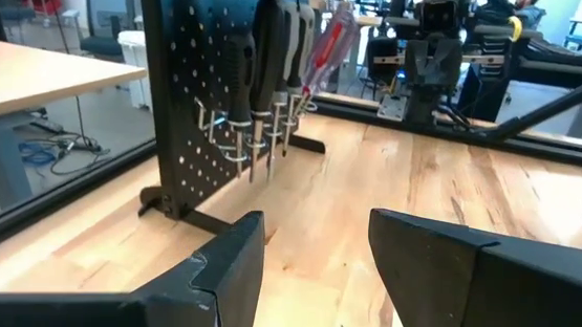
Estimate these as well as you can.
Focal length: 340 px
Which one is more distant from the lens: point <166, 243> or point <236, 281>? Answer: point <166, 243>
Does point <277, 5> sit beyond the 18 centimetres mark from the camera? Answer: Yep
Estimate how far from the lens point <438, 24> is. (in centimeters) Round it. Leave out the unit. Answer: 47
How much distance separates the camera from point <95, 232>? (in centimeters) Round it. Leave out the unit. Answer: 34
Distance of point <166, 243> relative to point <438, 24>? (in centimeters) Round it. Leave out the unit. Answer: 45
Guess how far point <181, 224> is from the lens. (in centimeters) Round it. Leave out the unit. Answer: 37
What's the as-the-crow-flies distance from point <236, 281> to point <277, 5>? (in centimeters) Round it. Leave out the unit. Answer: 28
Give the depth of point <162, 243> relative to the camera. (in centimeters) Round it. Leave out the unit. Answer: 34
